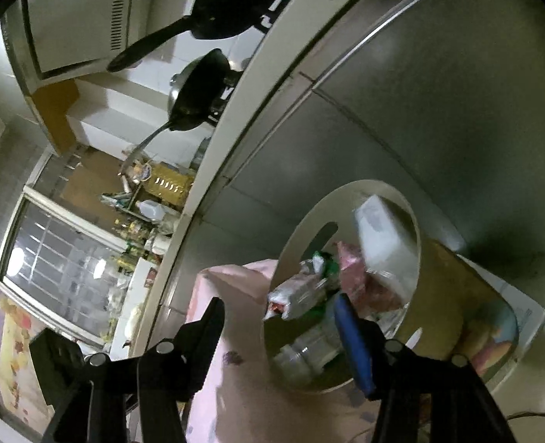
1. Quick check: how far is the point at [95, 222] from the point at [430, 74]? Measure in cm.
169.4 cm.
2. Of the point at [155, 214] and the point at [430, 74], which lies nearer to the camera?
The point at [430, 74].
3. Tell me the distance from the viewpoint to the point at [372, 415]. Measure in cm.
15.4 cm.
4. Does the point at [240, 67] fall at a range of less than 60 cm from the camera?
No.
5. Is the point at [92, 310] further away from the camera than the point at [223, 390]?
Yes.
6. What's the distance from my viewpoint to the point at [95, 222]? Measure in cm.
122.9 cm.
